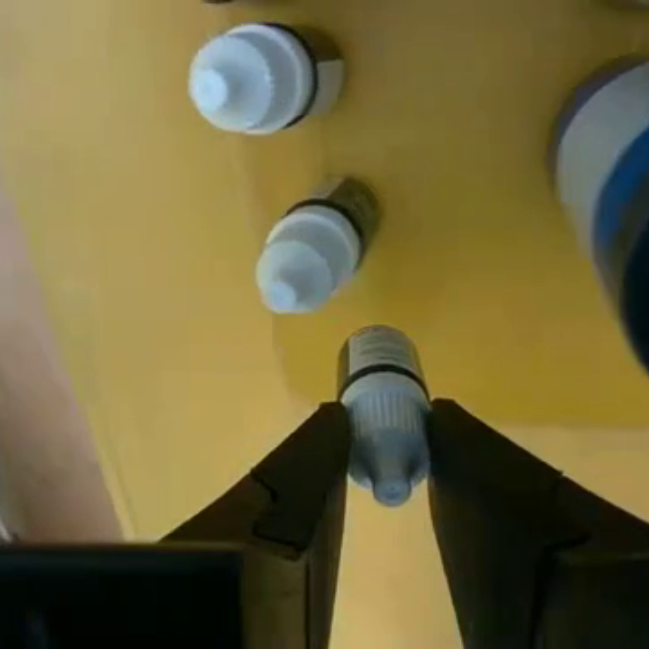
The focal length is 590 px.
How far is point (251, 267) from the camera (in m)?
0.15
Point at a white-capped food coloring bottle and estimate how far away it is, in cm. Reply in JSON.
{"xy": [383, 406], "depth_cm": 10.0}
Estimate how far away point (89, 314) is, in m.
0.17
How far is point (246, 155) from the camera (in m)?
0.14
